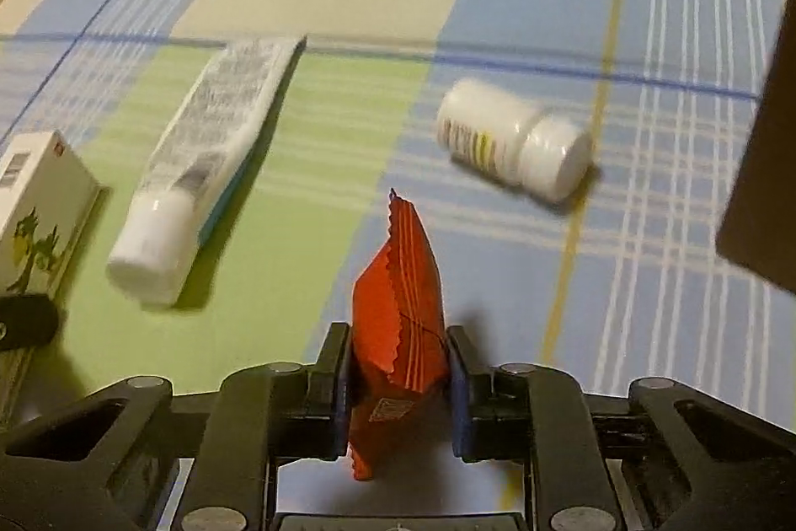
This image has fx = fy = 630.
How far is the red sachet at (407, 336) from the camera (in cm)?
13.0
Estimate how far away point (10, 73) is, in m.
0.332
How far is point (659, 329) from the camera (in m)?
0.170
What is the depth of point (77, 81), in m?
0.307
